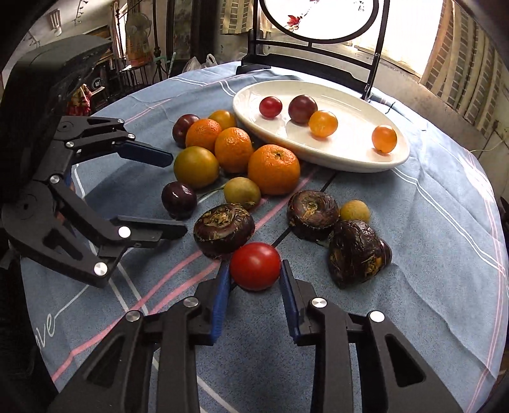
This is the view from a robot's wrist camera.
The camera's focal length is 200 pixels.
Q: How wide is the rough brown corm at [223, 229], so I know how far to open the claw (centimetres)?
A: I'd put it at 3.9 centimetres.
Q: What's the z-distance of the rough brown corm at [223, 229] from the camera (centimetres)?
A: About 11.7 centimetres from the camera.
